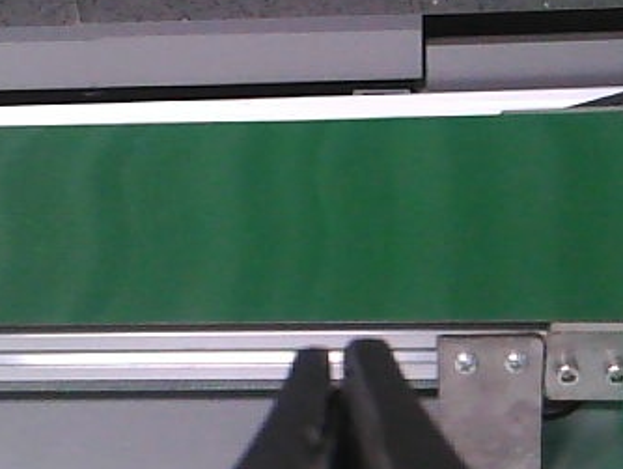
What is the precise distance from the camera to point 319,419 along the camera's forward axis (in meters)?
0.094

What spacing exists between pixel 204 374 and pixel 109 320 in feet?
0.119

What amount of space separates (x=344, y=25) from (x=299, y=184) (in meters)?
0.245

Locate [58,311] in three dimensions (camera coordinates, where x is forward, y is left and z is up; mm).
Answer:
(317, 85, -26)

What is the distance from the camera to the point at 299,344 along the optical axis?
301 millimetres

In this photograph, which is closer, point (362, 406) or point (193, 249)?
point (362, 406)

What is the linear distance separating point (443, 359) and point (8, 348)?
0.143 meters

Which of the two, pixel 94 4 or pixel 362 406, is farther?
pixel 94 4

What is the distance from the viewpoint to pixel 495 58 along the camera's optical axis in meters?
0.604

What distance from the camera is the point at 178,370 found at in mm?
309

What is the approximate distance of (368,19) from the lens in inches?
23.16

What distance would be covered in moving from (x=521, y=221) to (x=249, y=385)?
0.384 ft

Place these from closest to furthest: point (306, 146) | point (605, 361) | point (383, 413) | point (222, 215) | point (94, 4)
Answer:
point (383, 413) → point (605, 361) → point (222, 215) → point (306, 146) → point (94, 4)

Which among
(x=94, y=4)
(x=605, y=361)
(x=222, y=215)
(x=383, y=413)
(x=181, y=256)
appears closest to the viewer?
(x=383, y=413)

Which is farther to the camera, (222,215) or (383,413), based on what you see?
(222,215)

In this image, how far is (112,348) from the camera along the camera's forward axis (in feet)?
1.009

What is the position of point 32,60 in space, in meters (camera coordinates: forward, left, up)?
(0.621, 0.189, 0.118)

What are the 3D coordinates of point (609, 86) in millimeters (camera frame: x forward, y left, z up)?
(607, -200, 99)

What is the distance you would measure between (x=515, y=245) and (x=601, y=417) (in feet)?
0.255

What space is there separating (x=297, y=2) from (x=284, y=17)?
0.014 m

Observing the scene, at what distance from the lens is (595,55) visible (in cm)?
59.7

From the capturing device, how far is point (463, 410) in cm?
30.6

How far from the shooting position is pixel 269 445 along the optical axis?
0.090 metres
